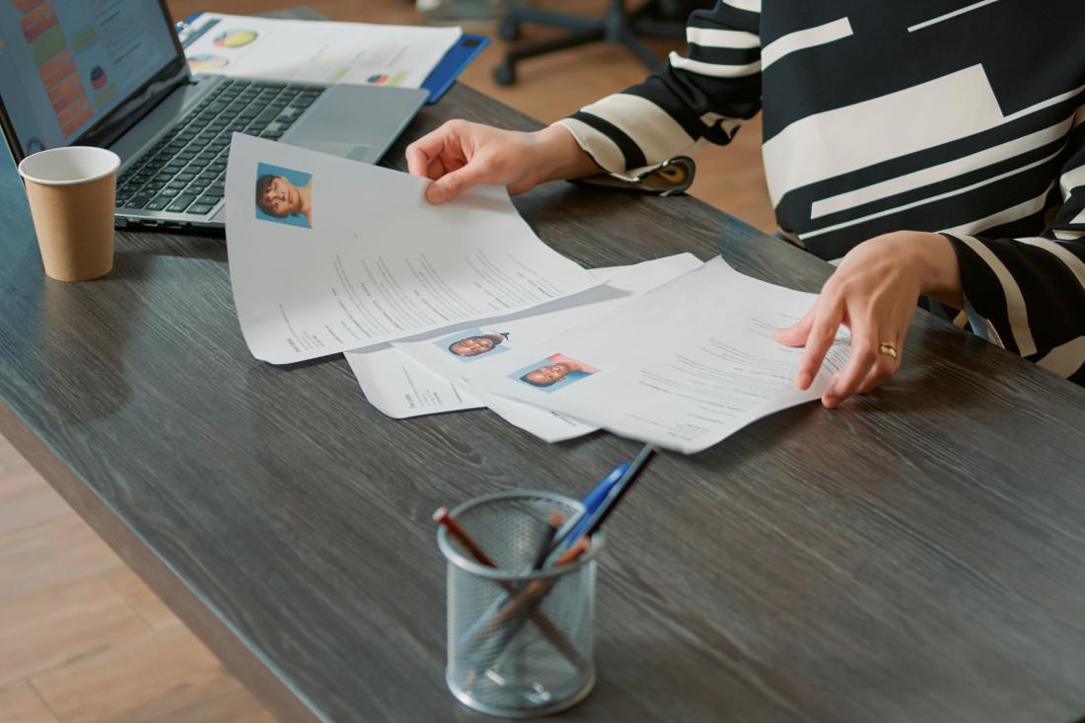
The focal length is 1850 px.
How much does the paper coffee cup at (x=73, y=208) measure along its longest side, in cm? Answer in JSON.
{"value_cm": 9.3}
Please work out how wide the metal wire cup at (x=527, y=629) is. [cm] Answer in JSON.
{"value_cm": 7.6}
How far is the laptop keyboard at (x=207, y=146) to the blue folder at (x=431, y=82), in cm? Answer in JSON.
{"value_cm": 26.6}
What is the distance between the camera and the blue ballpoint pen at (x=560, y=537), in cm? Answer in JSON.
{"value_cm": 98.5}
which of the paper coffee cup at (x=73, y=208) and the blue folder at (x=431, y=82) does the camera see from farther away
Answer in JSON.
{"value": "blue folder"}
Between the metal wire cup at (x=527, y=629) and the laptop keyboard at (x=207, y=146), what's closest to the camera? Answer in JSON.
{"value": "metal wire cup"}
